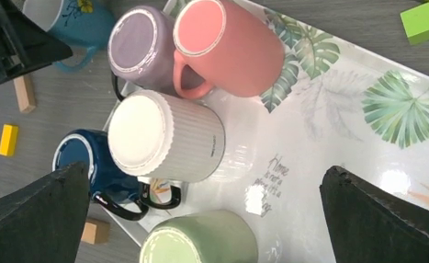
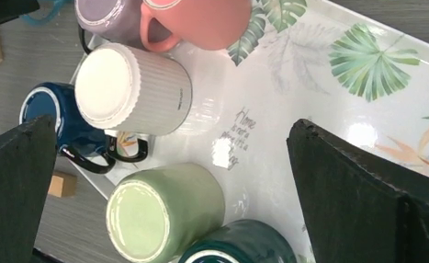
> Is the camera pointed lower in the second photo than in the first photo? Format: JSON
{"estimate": "yes"}
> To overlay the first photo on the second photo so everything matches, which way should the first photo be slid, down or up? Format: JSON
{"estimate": "up"}
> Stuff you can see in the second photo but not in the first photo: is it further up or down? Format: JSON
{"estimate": "down"}
